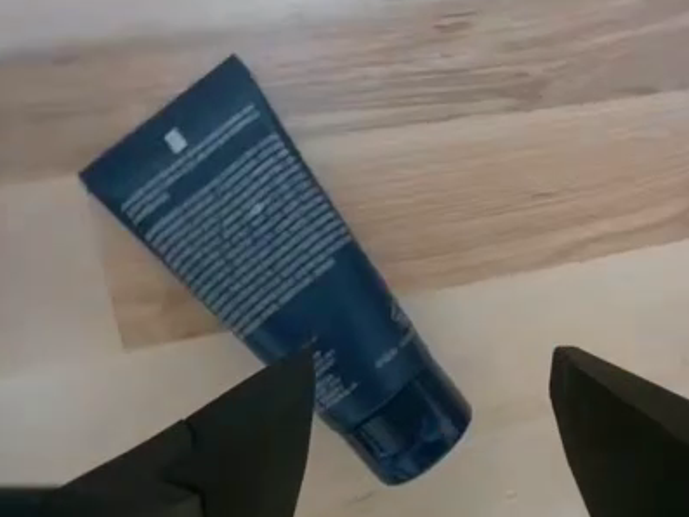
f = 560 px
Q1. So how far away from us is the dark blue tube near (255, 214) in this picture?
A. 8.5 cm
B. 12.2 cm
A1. B

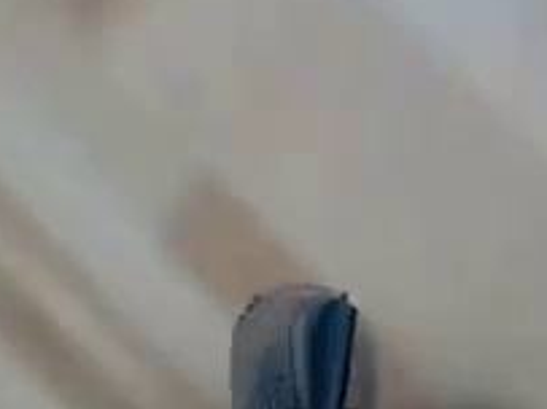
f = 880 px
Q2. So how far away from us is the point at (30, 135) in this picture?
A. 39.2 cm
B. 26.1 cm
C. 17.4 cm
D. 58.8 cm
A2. A

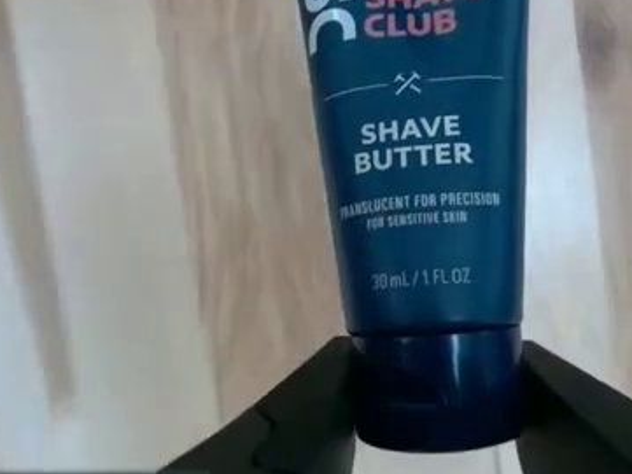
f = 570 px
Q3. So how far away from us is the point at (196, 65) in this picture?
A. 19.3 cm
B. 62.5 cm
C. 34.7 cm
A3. A

